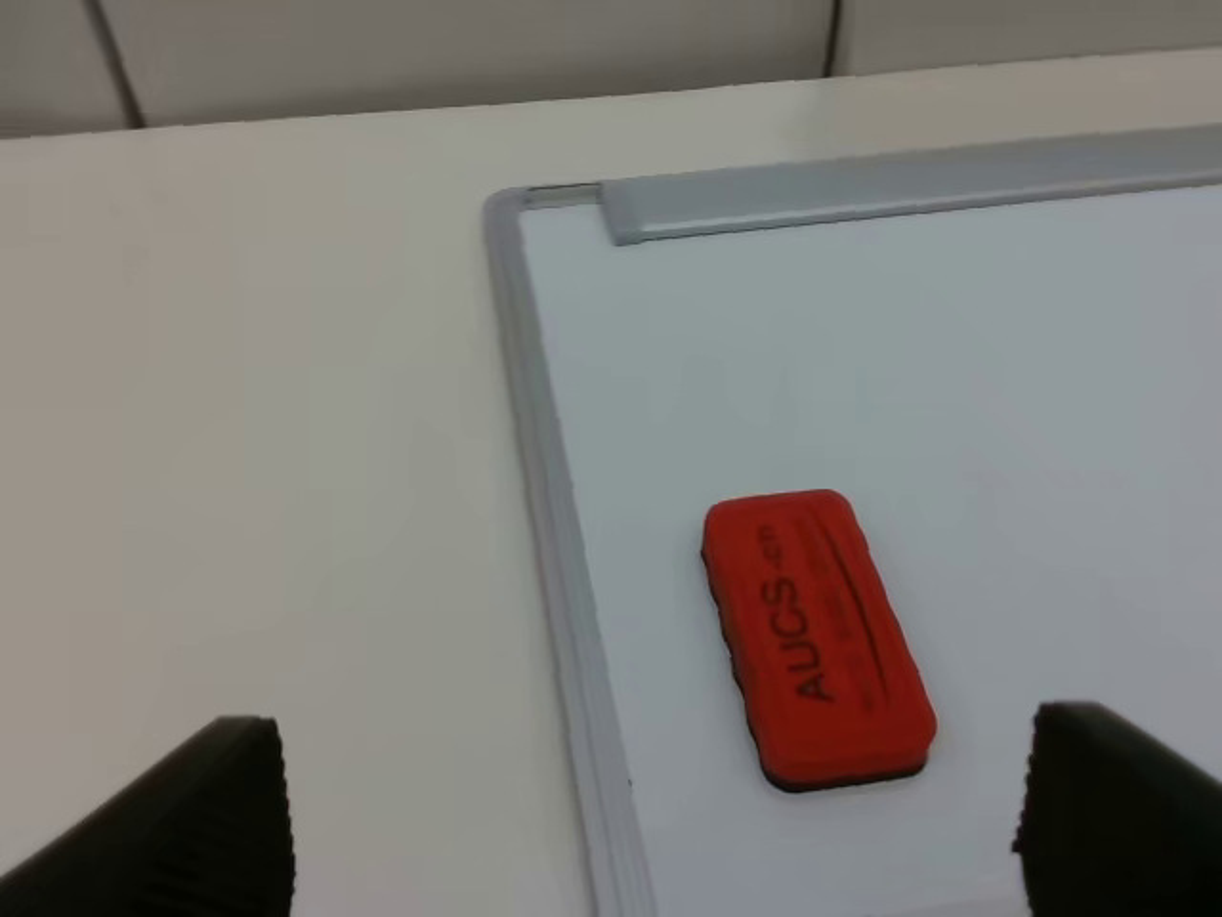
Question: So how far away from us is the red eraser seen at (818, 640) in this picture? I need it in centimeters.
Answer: Maybe 39.6 cm.

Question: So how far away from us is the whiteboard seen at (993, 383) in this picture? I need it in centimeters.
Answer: Maybe 50.4 cm.

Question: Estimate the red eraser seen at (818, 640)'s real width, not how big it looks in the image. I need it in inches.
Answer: 2.3 in or so.

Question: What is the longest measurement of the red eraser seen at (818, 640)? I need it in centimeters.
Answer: around 11.0 cm

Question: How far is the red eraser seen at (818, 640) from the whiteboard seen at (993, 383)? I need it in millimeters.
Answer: Roughly 171 mm in a straight line.

